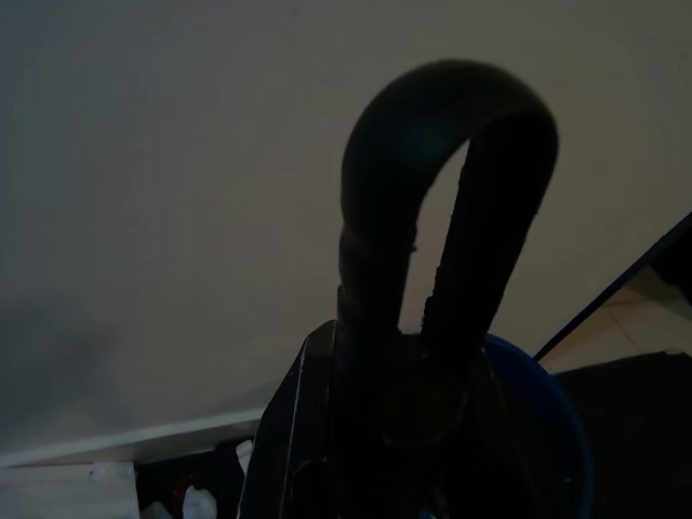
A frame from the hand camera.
Of the two, the point at (270, 38) and the point at (101, 16), the one nearest the camera is the point at (101, 16).
Relative to the camera, the point at (260, 45) sits at a depth of twenty-seven centimetres.
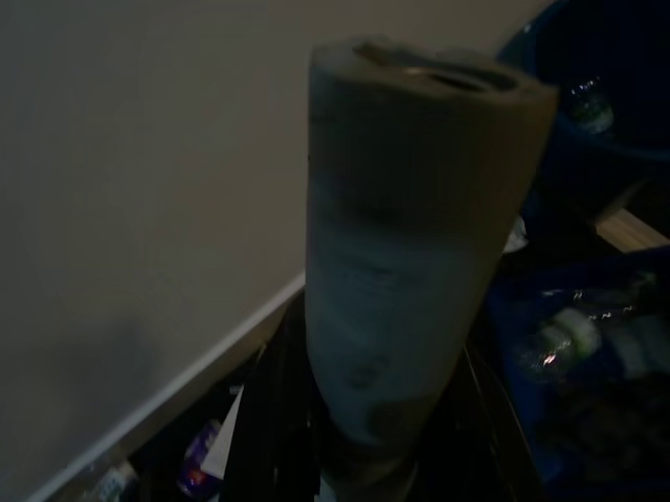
Of the two, the point at (600, 91) and the point at (83, 303), the one nearest the camera is the point at (83, 303).
Relative to the camera, the point at (3, 91) sits at a depth of twenty-three centimetres.
